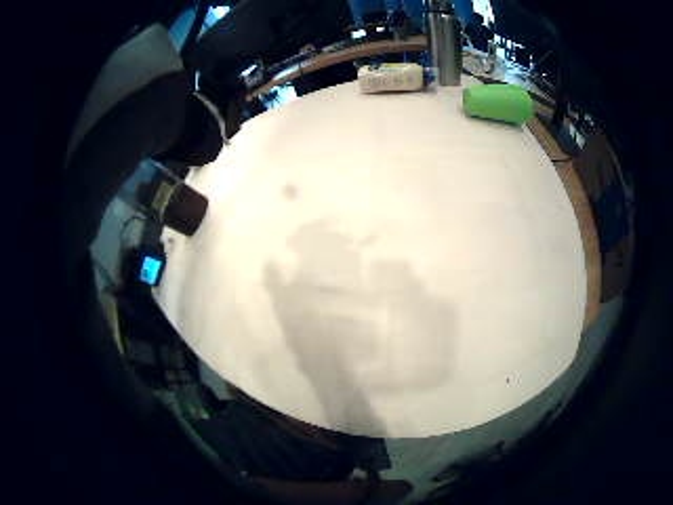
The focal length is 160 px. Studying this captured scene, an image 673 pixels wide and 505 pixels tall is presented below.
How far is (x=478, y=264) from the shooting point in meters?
0.124

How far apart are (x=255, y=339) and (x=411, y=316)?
178 millimetres

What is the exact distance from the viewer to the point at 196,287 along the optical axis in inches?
8.99

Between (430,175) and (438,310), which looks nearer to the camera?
(438,310)

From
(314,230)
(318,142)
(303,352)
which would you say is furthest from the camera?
(318,142)

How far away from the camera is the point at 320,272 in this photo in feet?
0.563

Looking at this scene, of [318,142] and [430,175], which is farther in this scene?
[318,142]

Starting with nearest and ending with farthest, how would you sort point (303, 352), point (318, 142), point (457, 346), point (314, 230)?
1. point (457, 346)
2. point (303, 352)
3. point (314, 230)
4. point (318, 142)

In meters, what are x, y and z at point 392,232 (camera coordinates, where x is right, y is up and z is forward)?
(0.055, -0.003, 0.166)

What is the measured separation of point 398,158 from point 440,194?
76 millimetres

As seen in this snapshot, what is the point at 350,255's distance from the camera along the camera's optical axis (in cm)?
16.9

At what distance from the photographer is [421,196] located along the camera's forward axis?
0.561 ft

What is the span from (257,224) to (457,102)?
44.8 centimetres

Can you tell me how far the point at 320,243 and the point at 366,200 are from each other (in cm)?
7.4

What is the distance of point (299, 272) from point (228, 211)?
216mm

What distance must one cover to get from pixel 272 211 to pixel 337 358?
208 mm

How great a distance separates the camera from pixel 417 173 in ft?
0.605

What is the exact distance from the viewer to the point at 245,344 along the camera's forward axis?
0.523 feet

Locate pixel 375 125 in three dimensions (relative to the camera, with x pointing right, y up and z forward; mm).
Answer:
(62, 183, 248)

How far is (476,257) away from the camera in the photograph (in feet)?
0.419

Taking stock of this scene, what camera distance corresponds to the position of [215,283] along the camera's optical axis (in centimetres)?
21.5

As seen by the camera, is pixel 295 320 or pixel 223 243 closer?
pixel 295 320

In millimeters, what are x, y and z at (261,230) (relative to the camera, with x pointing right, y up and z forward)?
(-114, 0, 223)
